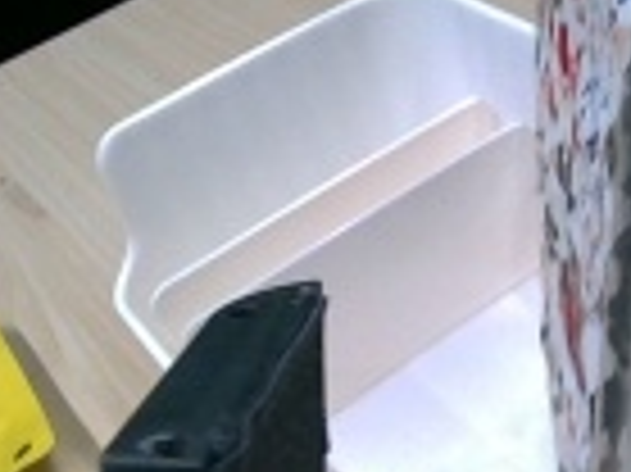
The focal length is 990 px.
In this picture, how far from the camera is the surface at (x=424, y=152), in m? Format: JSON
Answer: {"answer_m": 0.321}
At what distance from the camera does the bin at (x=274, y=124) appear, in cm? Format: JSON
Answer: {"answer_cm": 33.6}
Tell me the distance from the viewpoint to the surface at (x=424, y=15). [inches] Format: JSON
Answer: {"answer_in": 13.2}
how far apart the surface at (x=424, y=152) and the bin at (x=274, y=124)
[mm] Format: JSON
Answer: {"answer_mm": 51}
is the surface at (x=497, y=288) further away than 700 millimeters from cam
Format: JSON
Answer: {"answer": false}
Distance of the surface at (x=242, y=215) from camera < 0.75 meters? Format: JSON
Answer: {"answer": true}
